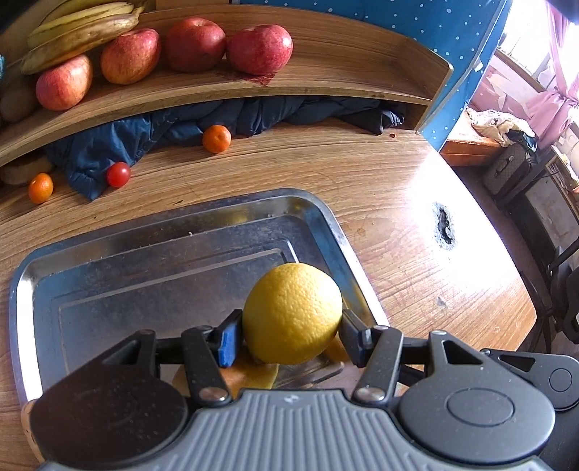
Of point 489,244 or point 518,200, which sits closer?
point 489,244

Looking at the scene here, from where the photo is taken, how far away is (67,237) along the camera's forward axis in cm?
18.6

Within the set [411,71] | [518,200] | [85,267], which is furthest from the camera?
[518,200]

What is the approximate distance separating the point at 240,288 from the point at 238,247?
3.6cm

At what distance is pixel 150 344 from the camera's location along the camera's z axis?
79mm

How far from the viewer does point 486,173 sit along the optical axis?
1588mm

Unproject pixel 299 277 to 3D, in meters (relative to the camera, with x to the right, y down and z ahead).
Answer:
(0.004, 0.014, 0.125)

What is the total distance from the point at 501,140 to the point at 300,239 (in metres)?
1.988

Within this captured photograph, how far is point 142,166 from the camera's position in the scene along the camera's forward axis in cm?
24.2

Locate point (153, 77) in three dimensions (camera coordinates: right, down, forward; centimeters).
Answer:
(-15.1, -18.6, 21.5)

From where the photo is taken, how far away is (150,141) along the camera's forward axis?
0.235 m

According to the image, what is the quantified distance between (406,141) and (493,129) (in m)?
1.638

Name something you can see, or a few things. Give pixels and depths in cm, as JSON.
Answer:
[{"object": "cherry tomato", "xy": [118, 175], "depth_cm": 21.3}, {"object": "wooden table", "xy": [398, 202], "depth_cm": 30.4}, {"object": "raised wooden shelf", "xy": [344, 73], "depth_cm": 31.7}, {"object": "metal tray", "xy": [173, 232], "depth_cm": 20.8}, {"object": "crumpled dark blue cloth", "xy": [253, 116], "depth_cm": 27.6}]

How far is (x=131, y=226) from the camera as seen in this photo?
192 mm

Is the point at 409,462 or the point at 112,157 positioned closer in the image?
the point at 409,462

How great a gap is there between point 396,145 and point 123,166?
0.369 meters

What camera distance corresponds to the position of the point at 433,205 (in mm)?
319

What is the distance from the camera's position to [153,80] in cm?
21.3
